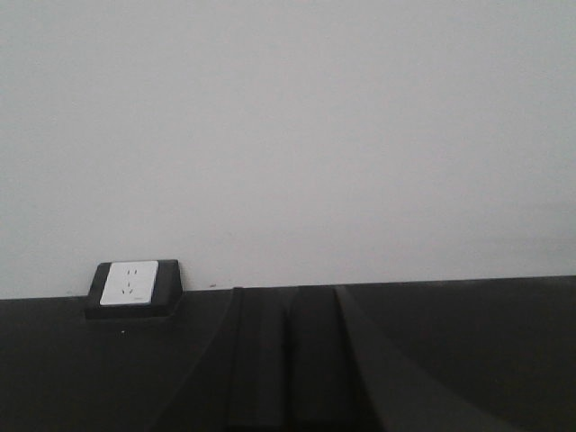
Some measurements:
**Question:** Which one's further back, the spot at pixel (494, 139) or the spot at pixel (378, 364)?
**Answer:** The spot at pixel (494, 139)

**Question:** I want to know how far the spot at pixel (443, 67) is from the spot at pixel (162, 74). (in inches) No need to be exact.
**Answer:** 18 inches

**Question:** what is distance of the spot at pixel (26, 109) to the camera
(in inches) No need to be exact.
**Answer:** 29 inches

**Question:** From this vantage point, how far off is the spot at pixel (469, 336) (inches)? No need to be exact.
**Answer:** 26 inches

**Question:** Quick one: depth of the spot at pixel (209, 311) (inches)? No need to be exact.
**Answer:** 30 inches

**Question:** If I'm looking through this camera, how far away is the spot at pixel (162, 74) (inches)? No need to be exact.
**Answer:** 29 inches

**Question:** What's the depth of the spot at pixel (443, 67) in this frame (inches)? No need to be exact.
**Answer:** 28 inches

